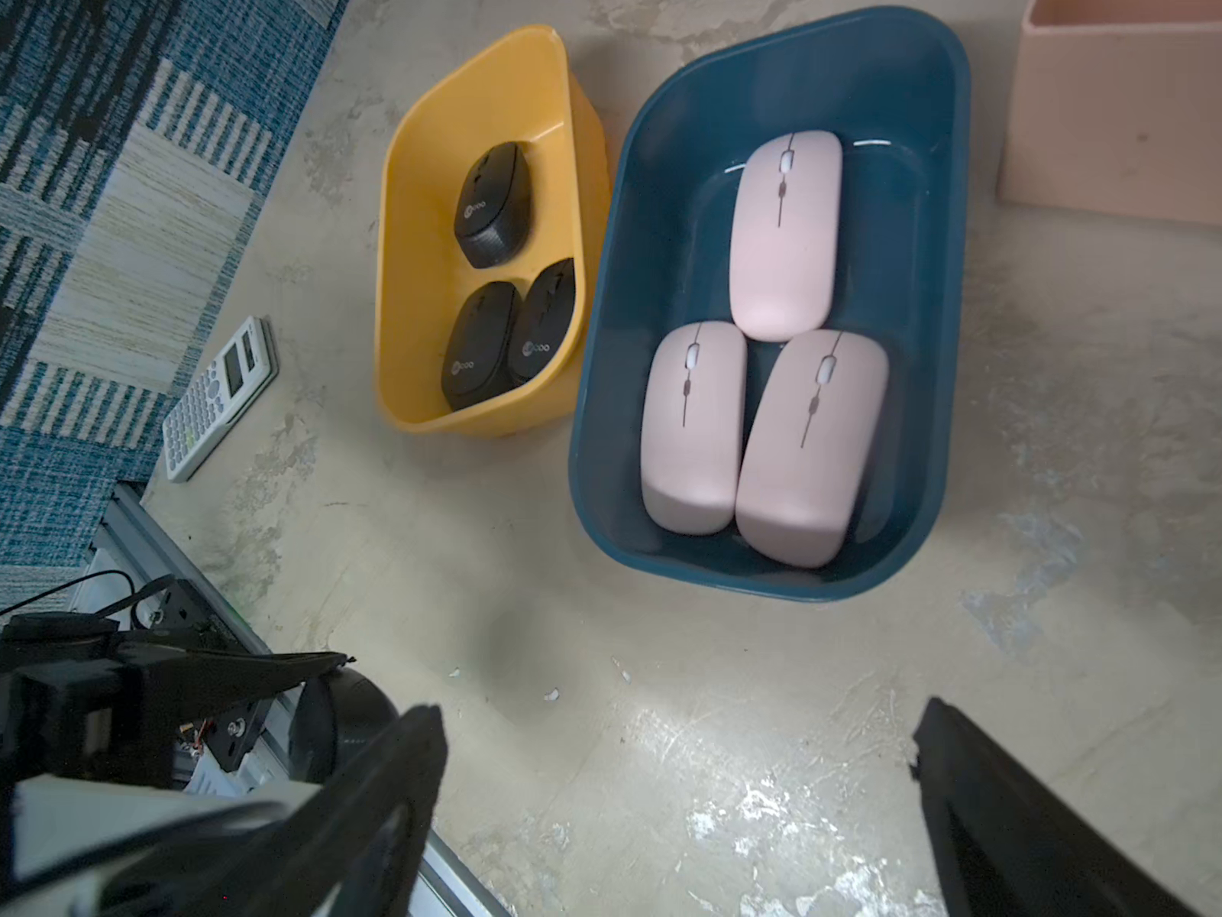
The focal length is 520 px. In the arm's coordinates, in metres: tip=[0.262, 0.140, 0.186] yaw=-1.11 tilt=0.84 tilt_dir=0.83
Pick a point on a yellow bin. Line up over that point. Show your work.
Yellow bin: at (511, 97)
Where the gripper would land: (815, 677)
Offset right in the image ≈ -0.181 m
Offset up in the image ≈ 0.360 m
Image right, in the arm's axes = (cos(yaw), sin(yaw)) = (cos(-1.11), sin(-1.11)) = (0.445, -0.896)
Image up, in the arm's axes = (-sin(yaw), cos(yaw)) = (0.896, 0.445)
Move = offset right * image right + offset up * image up = -0.181 * (0.445, -0.896) + 0.360 * (0.896, 0.445) = (0.242, 0.322) m
Goal = tip + move = (0.262, 0.140) + (0.242, 0.322) = (0.504, 0.462) m
Distance to move = sqrt(0.242^2 + 0.322^2) = 0.403 m
Already lined up (within 0.02 m)? 0.403 >= 0.02, so no
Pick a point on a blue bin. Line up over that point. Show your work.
Blue bin: at (862, 74)
Where the gripper would land: (815, 677)
Offset right in the image ≈ 0.050 m
Offset up in the image ≈ 0.259 m
Image right, in the arm's axes = (cos(yaw), sin(yaw)) = (cos(-1.11), sin(-1.11)) = (0.445, -0.896)
Image up, in the arm's axes = (-sin(yaw), cos(yaw)) = (0.896, 0.445)
Move = offset right * image right + offset up * image up = 0.050 * (0.445, -0.896) + 0.259 * (0.896, 0.445) = (0.254, 0.070) m
Goal = tip + move = (0.262, 0.140) + (0.254, 0.070) = (0.516, 0.210) m
Distance to move = sqrt(0.254^2 + 0.070^2) = 0.263 m
Already lined up (within 0.02 m)? 0.263 >= 0.02, so no
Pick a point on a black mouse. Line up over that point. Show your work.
Black mouse: at (496, 202)
Where the gripper would land: (815, 677)
Offset right in the image ≈ -0.197 m
Offset up in the image ≈ 0.291 m
Image right, in the arm's axes = (cos(yaw), sin(yaw)) = (cos(-1.11), sin(-1.11)) = (0.445, -0.896)
Image up, in the arm's axes = (-sin(yaw), cos(yaw)) = (0.896, 0.445)
Move = offset right * image right + offset up * image up = -0.197 * (0.445, -0.896) + 0.291 * (0.896, 0.445) = (0.173, 0.306) m
Goal = tip + move = (0.262, 0.140) + (0.173, 0.306) = (0.435, 0.446) m
Distance to move = sqrt(0.173^2 + 0.306^2) = 0.352 m
Already lined up (within 0.02 m)? 0.352 >= 0.02, so no
